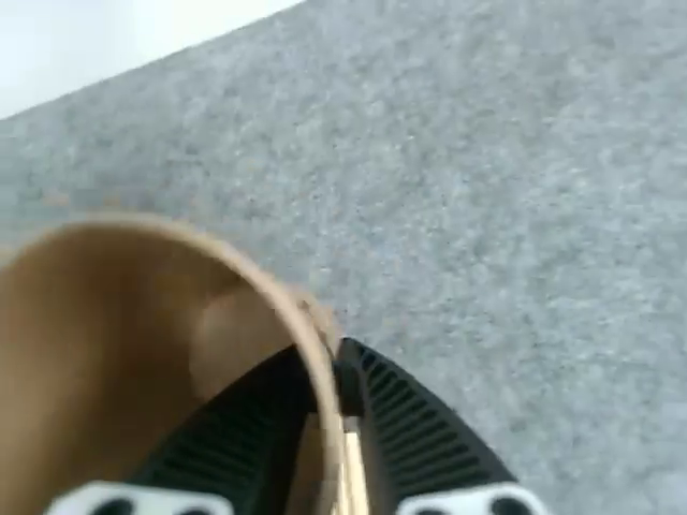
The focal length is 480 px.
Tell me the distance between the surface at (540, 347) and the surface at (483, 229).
47 millimeters

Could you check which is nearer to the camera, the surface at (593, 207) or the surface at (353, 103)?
the surface at (593, 207)

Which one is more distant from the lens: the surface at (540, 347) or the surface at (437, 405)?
the surface at (540, 347)

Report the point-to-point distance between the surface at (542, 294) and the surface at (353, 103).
110 millimeters

